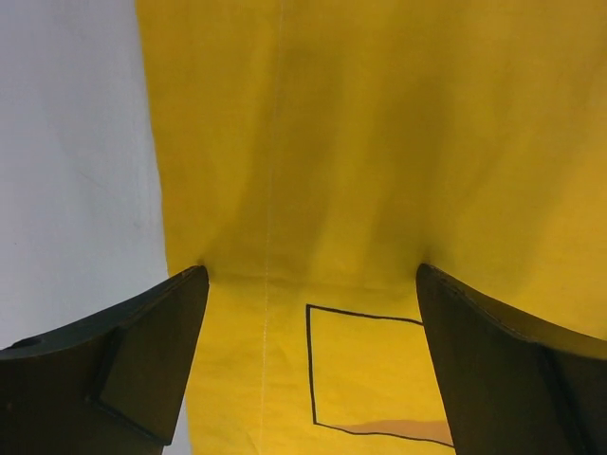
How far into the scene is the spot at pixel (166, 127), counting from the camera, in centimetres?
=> 12.6 cm.
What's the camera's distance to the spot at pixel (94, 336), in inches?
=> 3.1 in.
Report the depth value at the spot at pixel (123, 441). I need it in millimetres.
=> 84 mm.
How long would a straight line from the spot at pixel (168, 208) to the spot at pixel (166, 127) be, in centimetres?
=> 3.2 cm.
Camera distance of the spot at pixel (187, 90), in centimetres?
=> 11.9 cm.
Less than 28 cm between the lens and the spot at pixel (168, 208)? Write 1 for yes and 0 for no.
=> 1
